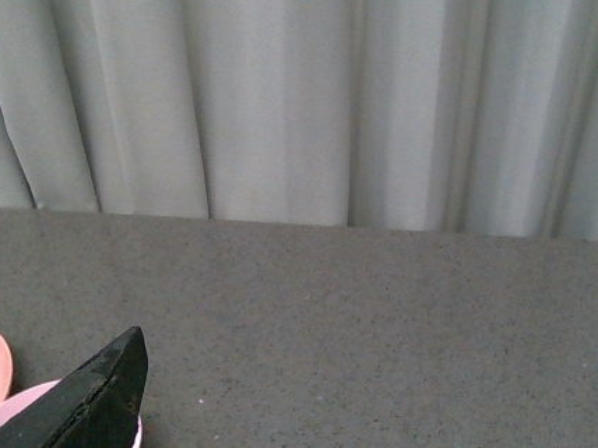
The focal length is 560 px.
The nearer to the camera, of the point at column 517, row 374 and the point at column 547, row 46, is the point at column 517, row 374.
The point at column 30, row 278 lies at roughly 60.5 cm from the camera.
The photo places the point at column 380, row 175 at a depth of 66.8 cm.
